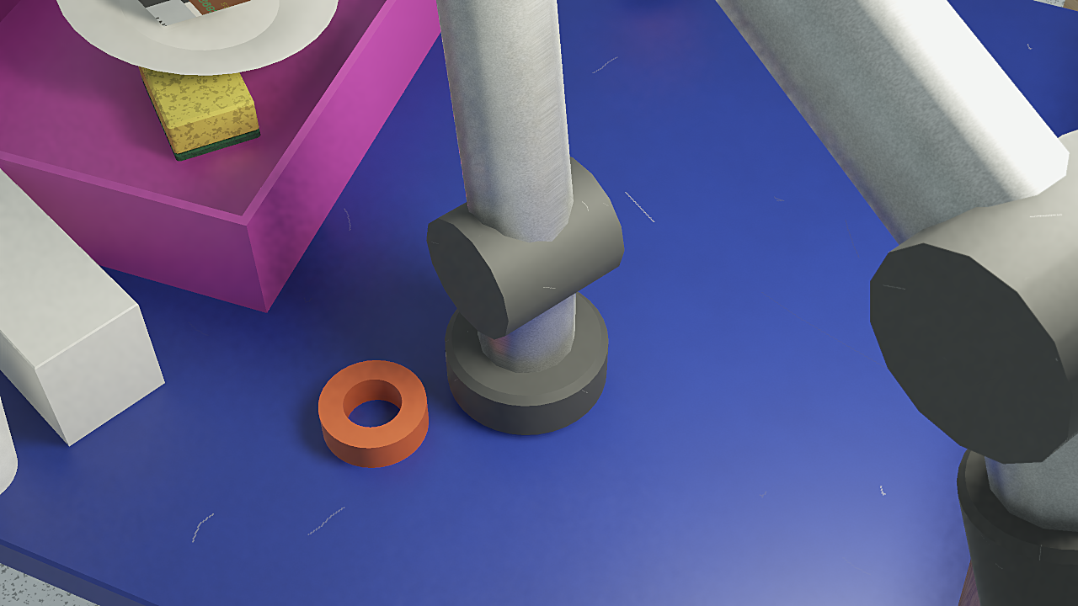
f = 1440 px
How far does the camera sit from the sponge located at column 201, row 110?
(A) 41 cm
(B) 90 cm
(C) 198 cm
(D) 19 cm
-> B
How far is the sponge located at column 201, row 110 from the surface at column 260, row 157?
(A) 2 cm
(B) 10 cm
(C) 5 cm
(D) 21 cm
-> C
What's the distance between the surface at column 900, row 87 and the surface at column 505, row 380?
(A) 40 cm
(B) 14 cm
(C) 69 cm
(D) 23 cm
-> A
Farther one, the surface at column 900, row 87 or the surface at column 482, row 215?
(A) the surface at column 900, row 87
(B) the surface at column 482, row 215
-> B
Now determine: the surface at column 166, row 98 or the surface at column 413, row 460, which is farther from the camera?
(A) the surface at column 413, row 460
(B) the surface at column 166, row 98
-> B
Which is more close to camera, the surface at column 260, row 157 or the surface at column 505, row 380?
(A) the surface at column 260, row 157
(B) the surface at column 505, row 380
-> B
